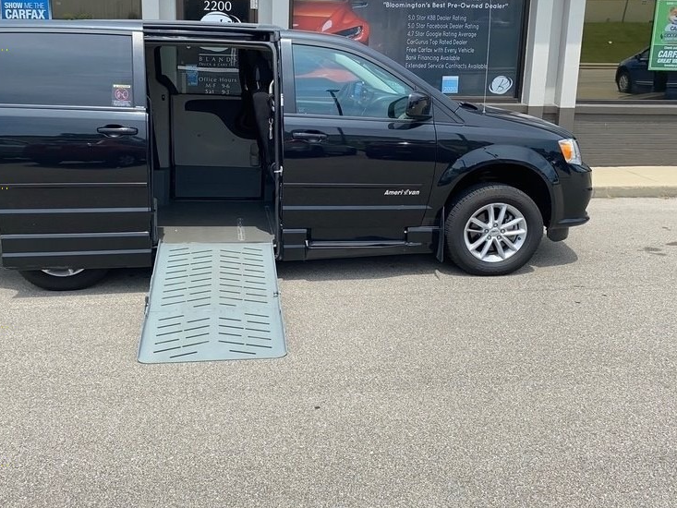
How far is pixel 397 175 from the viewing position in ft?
17.1

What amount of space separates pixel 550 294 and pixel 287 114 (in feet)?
8.17

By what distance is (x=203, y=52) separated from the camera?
23.4 feet

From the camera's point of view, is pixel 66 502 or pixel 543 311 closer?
pixel 66 502

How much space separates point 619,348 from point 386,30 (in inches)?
246

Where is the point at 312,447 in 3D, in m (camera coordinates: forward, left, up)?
(3.20, 0.13, -0.93)

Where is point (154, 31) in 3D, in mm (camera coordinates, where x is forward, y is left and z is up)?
(4858, 1415, 1712)

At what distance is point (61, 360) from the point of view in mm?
3938

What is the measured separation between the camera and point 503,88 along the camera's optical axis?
977cm

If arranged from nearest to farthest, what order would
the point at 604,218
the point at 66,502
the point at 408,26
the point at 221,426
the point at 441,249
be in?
the point at 66,502 → the point at 221,426 → the point at 441,249 → the point at 604,218 → the point at 408,26

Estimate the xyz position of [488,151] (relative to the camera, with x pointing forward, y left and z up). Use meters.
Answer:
(5.33, -1.20, 0.83)

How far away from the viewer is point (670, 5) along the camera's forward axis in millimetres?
9872

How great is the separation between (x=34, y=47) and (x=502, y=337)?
394 centimetres

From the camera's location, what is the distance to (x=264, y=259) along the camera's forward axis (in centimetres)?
511

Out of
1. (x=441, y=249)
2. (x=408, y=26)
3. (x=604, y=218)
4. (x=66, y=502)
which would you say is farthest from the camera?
(x=408, y=26)

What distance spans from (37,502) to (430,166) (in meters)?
3.68

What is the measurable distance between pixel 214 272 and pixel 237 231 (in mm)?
755

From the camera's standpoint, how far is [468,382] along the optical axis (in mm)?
3891

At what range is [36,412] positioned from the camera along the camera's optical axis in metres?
3.38

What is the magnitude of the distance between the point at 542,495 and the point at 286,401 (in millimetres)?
1346

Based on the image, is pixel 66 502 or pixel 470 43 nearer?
pixel 66 502

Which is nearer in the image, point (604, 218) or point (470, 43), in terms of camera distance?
point (604, 218)

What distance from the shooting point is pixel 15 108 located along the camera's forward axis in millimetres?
4516
